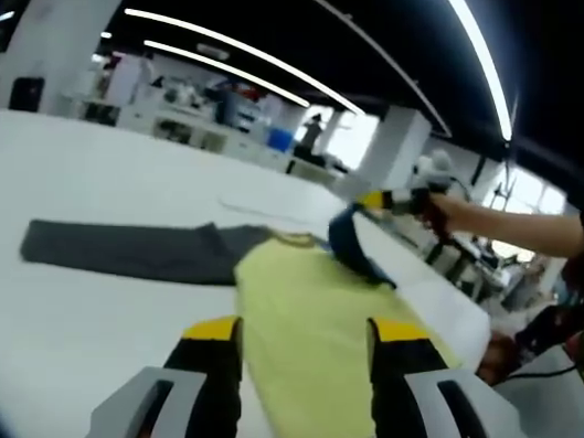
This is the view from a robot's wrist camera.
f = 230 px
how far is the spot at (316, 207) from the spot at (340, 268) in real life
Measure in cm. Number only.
43.3
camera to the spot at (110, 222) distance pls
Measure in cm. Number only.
27.9
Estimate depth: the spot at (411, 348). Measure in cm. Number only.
7.3
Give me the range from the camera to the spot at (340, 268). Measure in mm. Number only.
464
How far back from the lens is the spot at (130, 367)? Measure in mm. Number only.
129
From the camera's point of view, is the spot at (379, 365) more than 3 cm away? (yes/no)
yes
